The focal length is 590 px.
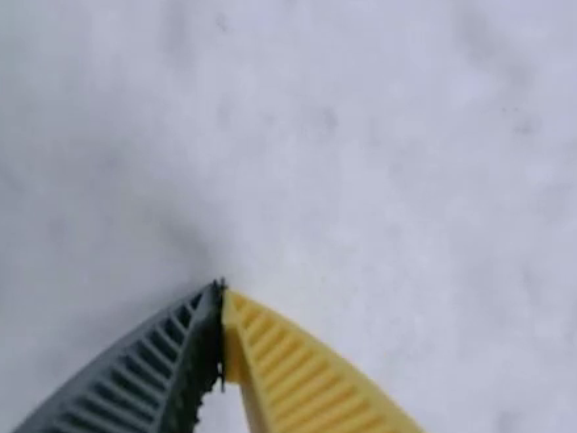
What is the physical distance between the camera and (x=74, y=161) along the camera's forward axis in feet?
0.39

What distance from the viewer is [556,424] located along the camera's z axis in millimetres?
134

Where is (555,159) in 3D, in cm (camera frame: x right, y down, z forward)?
(5.2, -1.1, 11.8)

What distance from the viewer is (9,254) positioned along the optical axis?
124 millimetres

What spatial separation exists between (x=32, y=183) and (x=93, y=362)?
0.140ft

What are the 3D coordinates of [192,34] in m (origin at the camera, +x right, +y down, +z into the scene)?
(-0.018, -0.035, 0.112)

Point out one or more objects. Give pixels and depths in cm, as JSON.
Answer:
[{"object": "table", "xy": [363, 80], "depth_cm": 11.4}]

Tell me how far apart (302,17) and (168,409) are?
2.86 inches

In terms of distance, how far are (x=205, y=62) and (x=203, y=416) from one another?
0.253ft

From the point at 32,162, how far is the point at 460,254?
0.293 ft

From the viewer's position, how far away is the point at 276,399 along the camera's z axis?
0.315 feet

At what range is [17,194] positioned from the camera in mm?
120

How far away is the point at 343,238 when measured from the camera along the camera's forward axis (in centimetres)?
12.3

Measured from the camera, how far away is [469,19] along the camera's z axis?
4.37 inches

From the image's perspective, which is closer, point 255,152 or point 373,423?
point 373,423

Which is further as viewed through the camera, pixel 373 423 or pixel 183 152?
pixel 183 152

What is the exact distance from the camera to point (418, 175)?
0.391 ft
